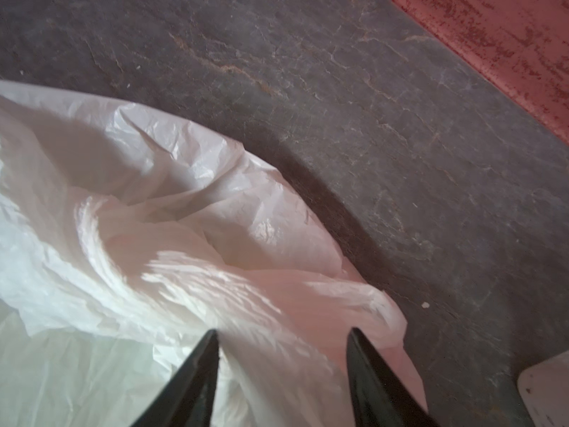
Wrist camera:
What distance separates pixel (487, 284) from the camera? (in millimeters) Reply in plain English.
I'd estimate 251 mm.
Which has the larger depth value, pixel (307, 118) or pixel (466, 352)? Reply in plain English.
I'd go with pixel (307, 118).
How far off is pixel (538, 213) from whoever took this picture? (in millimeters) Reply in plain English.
It's roughly 278 mm from the lens.
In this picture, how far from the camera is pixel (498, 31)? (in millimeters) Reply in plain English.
Maybe 318 mm.
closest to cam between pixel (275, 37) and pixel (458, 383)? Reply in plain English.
Looks like pixel (458, 383).
